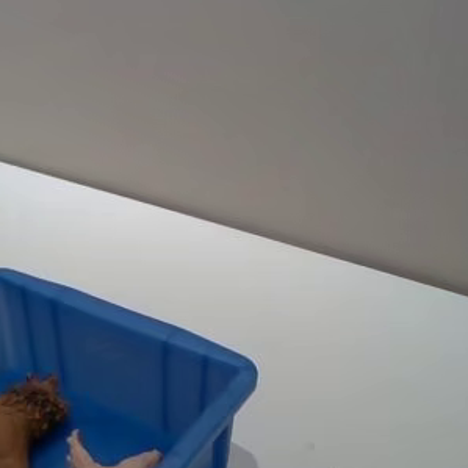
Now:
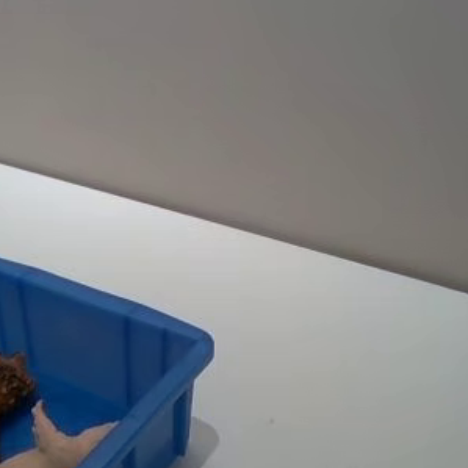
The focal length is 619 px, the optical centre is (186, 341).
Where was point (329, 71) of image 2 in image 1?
[370, 79]
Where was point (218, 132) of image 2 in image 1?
[251, 140]
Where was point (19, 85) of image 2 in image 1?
[47, 91]
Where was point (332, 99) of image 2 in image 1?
[372, 108]
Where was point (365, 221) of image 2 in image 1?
[404, 233]
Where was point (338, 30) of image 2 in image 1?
[381, 37]
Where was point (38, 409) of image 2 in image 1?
[74, 439]
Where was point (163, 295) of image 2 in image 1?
[196, 310]
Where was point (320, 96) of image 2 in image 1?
[359, 104]
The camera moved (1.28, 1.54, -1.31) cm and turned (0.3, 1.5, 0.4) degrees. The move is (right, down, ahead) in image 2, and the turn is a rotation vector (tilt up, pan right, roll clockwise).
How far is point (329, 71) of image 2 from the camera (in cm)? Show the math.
Same point in image 1: (370, 79)
Lens distortion: small
Corrected for the turn = (370, 79) rotated by (-0.3, -1.5, -0.4) degrees = (350, 84)
Disparity in x = 350 − 329 = 21 px
Pixels from centre = 350 − 186 = 164 px
Depth = (focal length × move right − pixels from centre × move ahead) ÷ disparity = (619 × 1.28 − 164 × (-1.31)) ÷ 21 = (792.32 − (-214.84)) ÷ 21 = 1007.16 ÷ 21 = 48.0 cm
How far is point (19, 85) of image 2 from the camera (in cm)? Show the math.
Same point in image 1: (47, 91)
Lens distortion: small
Corrected for the turn = (47, 91) rotated by (-0.3, -1.5, -0.4) degrees = (28, 94)
Disparity in x = 28 − 19 = 9 px, too small to triangulate
Depth ≈ 61.4 cm
